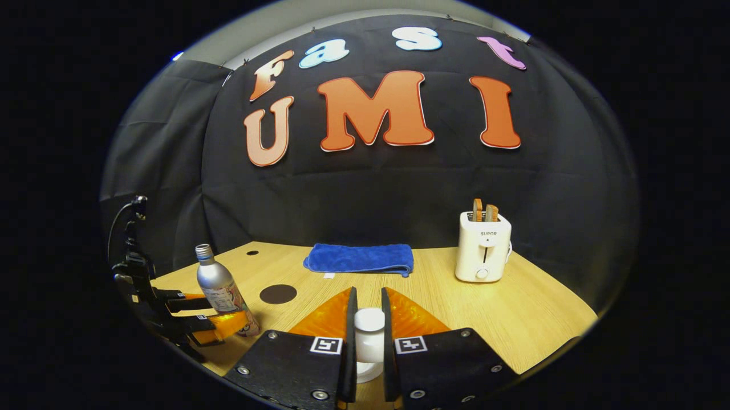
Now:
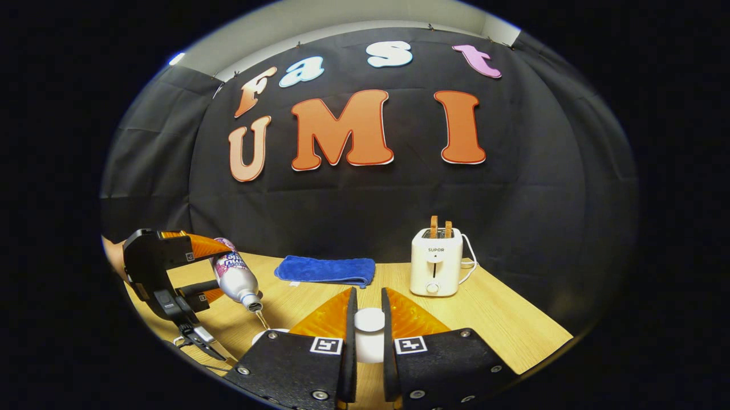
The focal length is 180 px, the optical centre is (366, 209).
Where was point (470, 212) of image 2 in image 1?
[506, 197]
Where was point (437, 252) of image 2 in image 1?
[489, 236]
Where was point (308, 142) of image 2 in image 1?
[340, 121]
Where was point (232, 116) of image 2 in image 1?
[246, 100]
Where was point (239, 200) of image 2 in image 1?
[259, 187]
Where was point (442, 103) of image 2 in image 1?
[478, 88]
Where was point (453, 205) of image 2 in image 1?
[490, 190]
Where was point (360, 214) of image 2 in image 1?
[398, 197]
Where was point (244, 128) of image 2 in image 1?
[262, 111]
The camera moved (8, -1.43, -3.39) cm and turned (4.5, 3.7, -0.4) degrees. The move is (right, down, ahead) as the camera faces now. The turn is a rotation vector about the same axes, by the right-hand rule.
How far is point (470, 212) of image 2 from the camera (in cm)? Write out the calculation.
Match in image 1: (506, 197)
Lens distortion: too large to triangulate
Estimated depth ≈ 49.1 cm
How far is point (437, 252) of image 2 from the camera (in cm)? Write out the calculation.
Match in image 1: (489, 236)
Lens distortion: too large to triangulate
Estimated depth ≈ 33.8 cm
